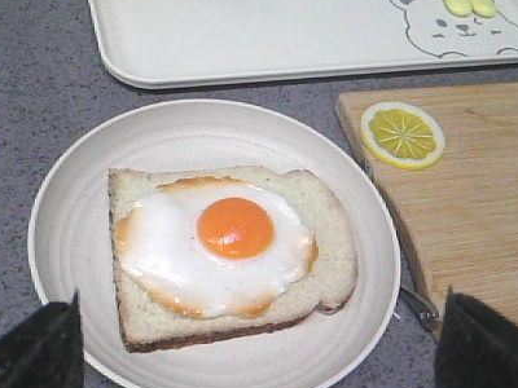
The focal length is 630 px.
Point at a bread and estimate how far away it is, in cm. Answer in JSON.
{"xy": [150, 326], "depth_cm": 31.1}
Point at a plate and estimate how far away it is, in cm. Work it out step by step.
Location: (266, 371)
Endpoints: (29, 256), (399, 256)
Size in the image = 399 - 29 = 370 px
Actual size: about 19.4 cm
Depth = focal length * actual size / size in the image = 630 * 19.4 / 370 = 33.0 cm
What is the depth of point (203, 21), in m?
0.488
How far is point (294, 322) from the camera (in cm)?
33.3
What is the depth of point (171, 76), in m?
0.428
